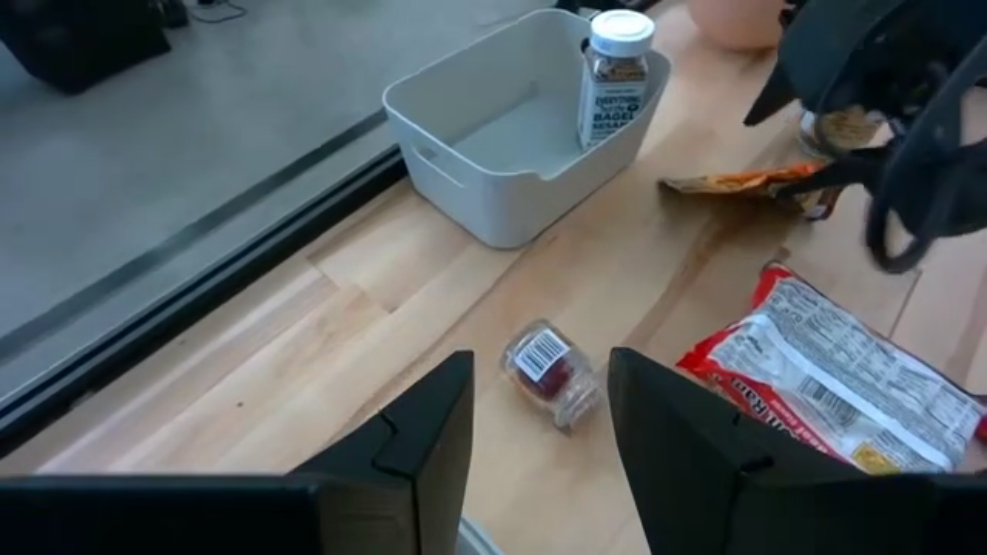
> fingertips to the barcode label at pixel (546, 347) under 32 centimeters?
Yes.
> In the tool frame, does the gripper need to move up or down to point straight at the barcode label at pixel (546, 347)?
Down.
